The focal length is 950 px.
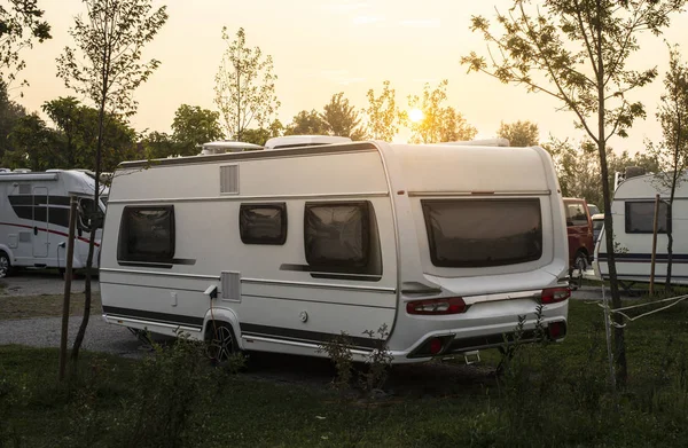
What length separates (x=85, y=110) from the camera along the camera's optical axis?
10812 millimetres

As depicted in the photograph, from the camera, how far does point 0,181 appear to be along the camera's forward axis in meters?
25.3

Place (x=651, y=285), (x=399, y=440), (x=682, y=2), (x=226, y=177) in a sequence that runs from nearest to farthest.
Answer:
(x=399, y=440) < (x=682, y=2) < (x=226, y=177) < (x=651, y=285)

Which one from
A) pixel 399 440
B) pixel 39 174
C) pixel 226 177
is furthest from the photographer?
pixel 39 174

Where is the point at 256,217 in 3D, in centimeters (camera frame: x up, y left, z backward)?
(7, 95, -1031)

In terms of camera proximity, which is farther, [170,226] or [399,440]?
[170,226]

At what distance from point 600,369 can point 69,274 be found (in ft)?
16.9

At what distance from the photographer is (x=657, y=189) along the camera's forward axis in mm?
18656

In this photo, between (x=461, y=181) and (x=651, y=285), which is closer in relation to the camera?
(x=461, y=181)

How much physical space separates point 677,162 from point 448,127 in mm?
29275

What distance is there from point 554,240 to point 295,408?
3.36 metres

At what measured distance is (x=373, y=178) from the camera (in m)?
9.03

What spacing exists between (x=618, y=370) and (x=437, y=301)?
174cm

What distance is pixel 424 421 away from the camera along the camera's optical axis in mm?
7691

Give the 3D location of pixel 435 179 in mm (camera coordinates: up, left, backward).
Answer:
(430, -876, -9148)

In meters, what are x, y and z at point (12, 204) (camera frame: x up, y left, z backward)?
(0.51, 8.73, -25.05)

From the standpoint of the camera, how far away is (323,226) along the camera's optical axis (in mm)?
9578

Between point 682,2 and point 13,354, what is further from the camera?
point 13,354

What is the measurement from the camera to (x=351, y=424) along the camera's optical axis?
7.25 meters

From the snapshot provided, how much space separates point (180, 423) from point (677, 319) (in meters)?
10.4

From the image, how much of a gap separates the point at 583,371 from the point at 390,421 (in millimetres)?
1610

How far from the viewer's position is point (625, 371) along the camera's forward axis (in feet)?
28.2

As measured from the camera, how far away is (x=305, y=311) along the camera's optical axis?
31.8 feet
